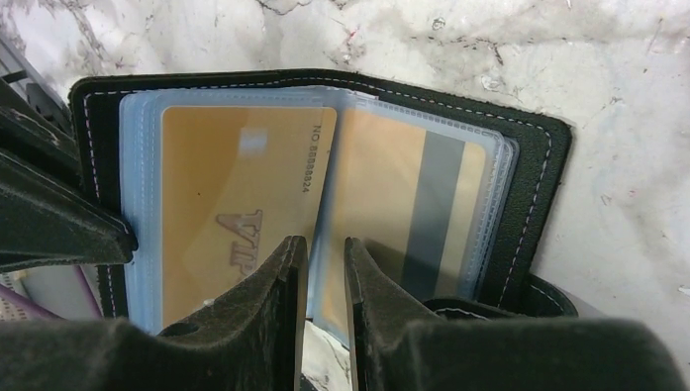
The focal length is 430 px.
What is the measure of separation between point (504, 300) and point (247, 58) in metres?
0.140

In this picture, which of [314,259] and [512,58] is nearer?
[512,58]

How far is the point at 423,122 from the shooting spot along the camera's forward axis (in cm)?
12.3

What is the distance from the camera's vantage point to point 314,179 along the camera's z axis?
149 mm

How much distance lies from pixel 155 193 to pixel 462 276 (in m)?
0.090

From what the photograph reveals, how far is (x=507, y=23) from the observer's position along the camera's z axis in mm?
109

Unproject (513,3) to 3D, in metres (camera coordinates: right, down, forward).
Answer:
(0.042, -0.048, 0.107)

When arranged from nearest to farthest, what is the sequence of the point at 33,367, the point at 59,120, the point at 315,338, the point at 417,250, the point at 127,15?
the point at 33,367, the point at 417,250, the point at 315,338, the point at 127,15, the point at 59,120

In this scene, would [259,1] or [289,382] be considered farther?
[259,1]

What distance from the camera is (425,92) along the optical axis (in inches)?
5.00

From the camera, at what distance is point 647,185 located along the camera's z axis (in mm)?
95

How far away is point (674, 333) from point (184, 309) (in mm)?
136

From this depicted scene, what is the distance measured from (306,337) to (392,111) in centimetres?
11.4

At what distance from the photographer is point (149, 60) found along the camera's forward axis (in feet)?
0.820

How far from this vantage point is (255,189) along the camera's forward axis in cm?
13.7

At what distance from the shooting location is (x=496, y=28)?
4.35 inches

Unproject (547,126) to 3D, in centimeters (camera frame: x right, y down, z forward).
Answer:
(4.9, -1.7, 10.5)

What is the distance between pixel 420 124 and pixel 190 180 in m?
0.069

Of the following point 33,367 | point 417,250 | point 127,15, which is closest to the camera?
point 33,367

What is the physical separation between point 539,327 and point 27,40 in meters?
0.554

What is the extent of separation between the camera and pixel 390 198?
0.136 m

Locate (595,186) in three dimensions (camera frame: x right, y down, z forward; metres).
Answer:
(0.059, -0.002, 0.102)
